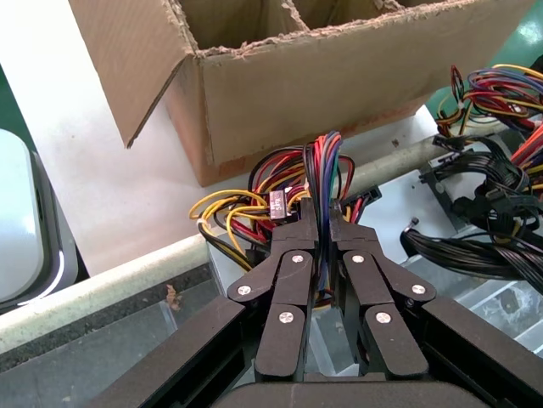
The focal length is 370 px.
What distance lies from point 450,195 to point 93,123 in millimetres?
458

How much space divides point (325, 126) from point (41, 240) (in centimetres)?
76.6

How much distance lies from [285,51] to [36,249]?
810 millimetres

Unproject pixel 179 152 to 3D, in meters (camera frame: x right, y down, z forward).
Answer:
(-0.125, -0.070, 0.517)

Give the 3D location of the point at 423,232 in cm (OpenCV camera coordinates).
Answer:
(12.1, 2.3, 28.6)

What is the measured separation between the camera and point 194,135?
1.186 feet

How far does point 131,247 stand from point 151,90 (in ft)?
0.806

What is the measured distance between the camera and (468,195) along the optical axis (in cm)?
28.8

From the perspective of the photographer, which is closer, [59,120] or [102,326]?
[102,326]

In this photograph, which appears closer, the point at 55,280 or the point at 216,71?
the point at 216,71

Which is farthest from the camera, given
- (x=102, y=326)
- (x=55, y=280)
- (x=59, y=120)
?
(x=55, y=280)

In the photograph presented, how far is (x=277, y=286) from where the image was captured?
103mm

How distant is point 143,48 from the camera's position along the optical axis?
29.0 cm

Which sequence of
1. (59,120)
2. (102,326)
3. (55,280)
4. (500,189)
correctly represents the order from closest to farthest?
(500,189) < (102,326) < (59,120) < (55,280)

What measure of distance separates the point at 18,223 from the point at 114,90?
68.7cm

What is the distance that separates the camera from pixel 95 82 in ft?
1.754

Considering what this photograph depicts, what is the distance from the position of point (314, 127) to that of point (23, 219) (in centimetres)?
76.8

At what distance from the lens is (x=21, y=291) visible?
82.6cm

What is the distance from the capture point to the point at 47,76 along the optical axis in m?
0.527

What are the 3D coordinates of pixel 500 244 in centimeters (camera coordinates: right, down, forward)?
(15.9, 2.8, 24.4)

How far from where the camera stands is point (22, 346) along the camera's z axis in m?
0.295

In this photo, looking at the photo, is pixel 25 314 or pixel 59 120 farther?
pixel 59 120

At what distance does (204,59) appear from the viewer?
0.260m
